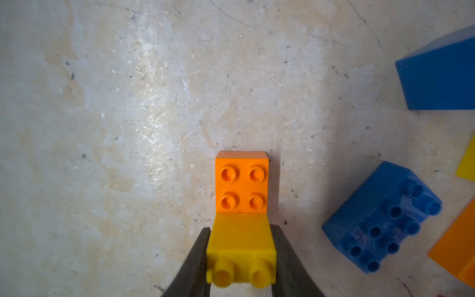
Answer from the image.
Q1. What distance separates the blue brick located at (383, 213) from the camera? Give it in centimetres.
A1. 10.1 cm

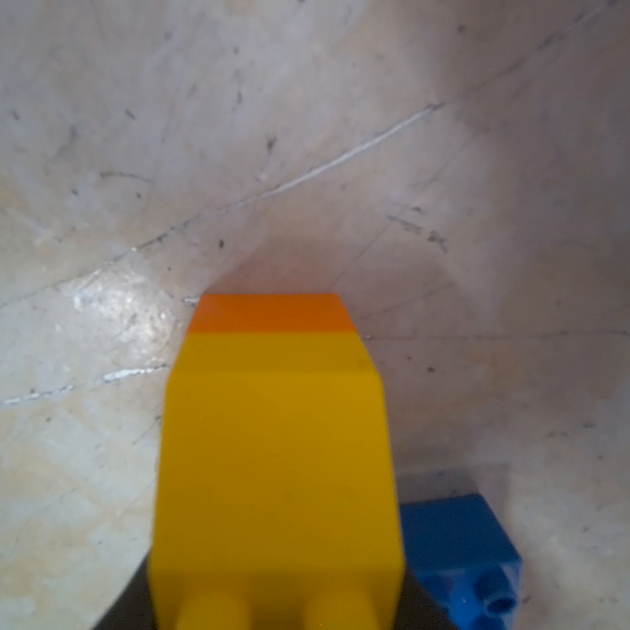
Q2. What distance separates the blue brick located at (464, 560) from the camera? Give it in centimetres.
A2. 9.1 cm

